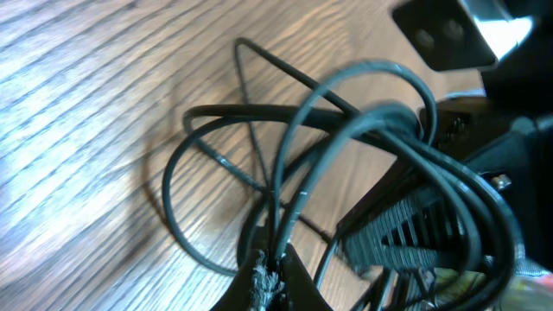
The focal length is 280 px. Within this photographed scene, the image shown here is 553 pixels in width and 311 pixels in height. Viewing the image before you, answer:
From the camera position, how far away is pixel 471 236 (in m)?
0.11

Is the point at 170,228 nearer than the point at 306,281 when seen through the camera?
No

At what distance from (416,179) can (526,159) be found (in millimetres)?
37

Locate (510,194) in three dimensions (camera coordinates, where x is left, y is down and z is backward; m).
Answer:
(-0.087, 0.014, -0.104)

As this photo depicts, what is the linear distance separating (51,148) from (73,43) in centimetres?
4.8

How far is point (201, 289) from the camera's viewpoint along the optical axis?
6.50 inches

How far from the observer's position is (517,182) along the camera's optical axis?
4.02 inches

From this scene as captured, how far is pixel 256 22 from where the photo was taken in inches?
8.56

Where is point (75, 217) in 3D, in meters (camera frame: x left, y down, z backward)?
(0.088, 0.026, -0.121)

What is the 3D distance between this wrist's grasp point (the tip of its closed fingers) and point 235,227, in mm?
98

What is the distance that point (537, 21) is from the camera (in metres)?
0.10

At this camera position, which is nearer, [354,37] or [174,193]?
[174,193]

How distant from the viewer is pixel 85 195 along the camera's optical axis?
0.408ft

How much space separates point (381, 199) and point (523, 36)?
0.260 feet

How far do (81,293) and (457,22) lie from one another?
193 mm

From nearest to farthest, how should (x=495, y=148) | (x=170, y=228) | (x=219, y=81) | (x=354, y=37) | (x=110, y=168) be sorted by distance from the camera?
(x=495, y=148) < (x=110, y=168) < (x=170, y=228) < (x=219, y=81) < (x=354, y=37)

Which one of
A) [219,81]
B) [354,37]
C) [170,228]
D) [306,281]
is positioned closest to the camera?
[306,281]

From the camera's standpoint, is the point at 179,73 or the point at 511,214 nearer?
the point at 511,214

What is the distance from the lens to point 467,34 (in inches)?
4.33

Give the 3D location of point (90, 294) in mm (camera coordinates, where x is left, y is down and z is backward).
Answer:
(83, 61, -123)

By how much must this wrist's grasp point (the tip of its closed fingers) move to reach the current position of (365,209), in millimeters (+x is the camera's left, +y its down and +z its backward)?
(-39, -11, -24)

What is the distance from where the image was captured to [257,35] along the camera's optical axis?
0.715 ft

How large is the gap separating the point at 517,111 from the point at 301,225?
0.560 feet

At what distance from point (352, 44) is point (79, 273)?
347 millimetres

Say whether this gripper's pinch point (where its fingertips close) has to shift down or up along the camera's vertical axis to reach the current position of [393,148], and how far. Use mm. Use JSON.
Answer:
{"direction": "up", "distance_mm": 37}

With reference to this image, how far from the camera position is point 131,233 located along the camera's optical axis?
0.452 feet

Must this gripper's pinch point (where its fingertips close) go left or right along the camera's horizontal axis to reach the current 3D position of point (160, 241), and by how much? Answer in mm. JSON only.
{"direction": "left", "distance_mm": 61}
